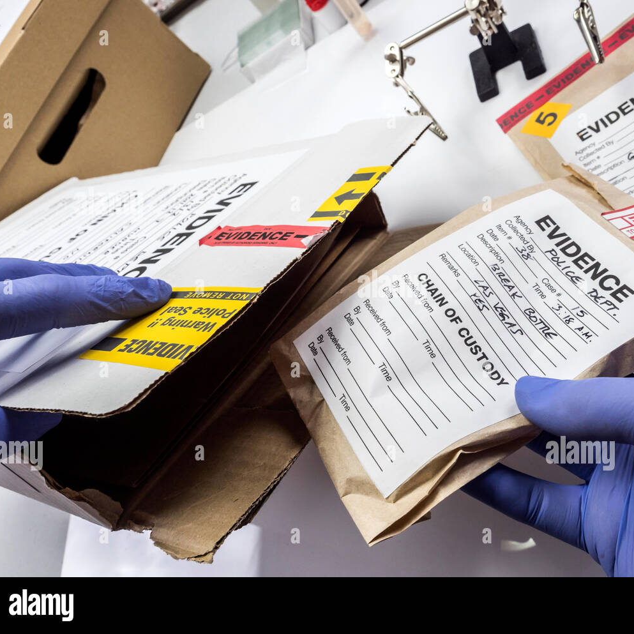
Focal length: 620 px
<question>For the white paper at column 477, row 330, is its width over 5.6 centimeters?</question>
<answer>yep</answer>
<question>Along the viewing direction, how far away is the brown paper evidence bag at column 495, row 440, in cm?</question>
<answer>The depth is 26.6 centimeters.</answer>
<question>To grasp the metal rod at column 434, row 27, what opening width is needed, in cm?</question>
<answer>Maybe 0.5 centimeters.</answer>
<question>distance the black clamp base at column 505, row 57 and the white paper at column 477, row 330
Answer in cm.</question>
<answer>It's about 24.9 centimeters.</answer>
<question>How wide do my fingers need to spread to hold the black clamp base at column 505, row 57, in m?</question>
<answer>My estimate is 0.053 meters.</answer>
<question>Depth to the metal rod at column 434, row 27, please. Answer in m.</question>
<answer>Close to 0.380 meters.</answer>
